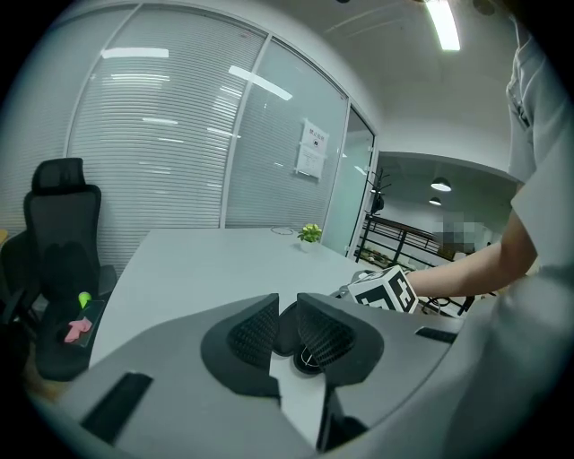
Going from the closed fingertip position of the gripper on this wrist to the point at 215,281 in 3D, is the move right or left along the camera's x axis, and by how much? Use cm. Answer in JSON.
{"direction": "left", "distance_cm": 23.1}

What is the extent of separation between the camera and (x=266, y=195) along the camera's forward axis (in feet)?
3.240

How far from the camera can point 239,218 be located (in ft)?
3.008

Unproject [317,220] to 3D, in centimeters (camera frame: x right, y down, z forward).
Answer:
(32.2, -9.7, 142.1)

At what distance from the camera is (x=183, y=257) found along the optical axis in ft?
1.437

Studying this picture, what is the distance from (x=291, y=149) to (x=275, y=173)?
0.239m

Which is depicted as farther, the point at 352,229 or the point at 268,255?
the point at 352,229

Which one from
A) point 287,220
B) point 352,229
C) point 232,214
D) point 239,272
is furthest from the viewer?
point 352,229

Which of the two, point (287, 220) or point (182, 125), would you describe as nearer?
point (182, 125)

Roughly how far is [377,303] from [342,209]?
1.703 meters

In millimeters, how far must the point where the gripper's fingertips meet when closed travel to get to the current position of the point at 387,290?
123

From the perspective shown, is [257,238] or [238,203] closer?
[257,238]

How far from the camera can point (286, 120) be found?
86.4 cm

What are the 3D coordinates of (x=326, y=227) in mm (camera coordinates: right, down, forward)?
(439, -21, 1522)

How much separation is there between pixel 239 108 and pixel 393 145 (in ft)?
7.549

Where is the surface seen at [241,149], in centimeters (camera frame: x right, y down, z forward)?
(-29.6, -51.4, 77.2)

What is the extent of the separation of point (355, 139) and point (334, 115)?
0.558 meters

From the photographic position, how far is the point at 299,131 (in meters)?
0.952

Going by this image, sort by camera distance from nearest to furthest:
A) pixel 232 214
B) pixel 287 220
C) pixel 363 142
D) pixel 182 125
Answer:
pixel 182 125, pixel 232 214, pixel 287 220, pixel 363 142

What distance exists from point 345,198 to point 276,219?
108.0cm

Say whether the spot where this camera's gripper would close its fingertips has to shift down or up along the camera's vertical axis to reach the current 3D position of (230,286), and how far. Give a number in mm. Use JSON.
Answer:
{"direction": "down", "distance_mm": 119}

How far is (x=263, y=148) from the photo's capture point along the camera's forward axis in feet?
2.786

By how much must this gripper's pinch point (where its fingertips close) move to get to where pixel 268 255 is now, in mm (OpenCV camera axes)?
(-97, 71, 505)

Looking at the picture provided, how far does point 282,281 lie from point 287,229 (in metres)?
0.678

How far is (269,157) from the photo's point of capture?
899mm

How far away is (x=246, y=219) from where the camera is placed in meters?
0.950

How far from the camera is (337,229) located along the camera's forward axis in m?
1.785
